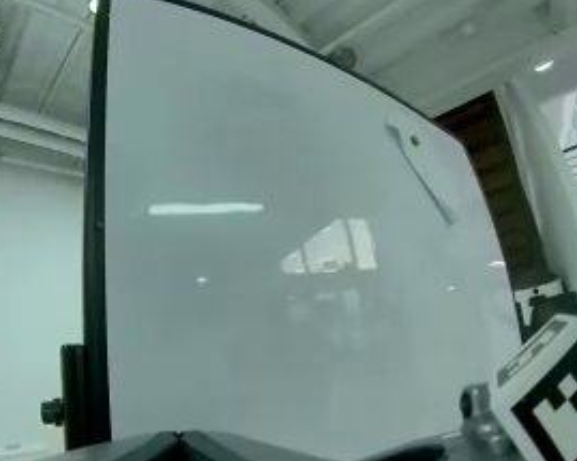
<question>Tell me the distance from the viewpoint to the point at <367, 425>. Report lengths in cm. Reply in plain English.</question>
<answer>From the lens, the point at <367, 425> is about 42.2 cm away.</answer>
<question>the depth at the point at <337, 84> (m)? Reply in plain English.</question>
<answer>The point at <337, 84> appears at a camera distance of 0.697 m.</answer>
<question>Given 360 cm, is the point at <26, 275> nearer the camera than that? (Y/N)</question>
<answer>Y</answer>
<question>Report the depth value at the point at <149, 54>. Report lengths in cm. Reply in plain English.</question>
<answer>The point at <149, 54> appears at a camera distance of 40.0 cm.</answer>
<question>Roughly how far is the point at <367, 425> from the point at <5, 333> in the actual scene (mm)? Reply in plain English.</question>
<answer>The 3D distance between the point at <367, 425> and the point at <5, 333> comes to 1992 mm.</answer>
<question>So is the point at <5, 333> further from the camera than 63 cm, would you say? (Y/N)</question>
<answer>Y</answer>
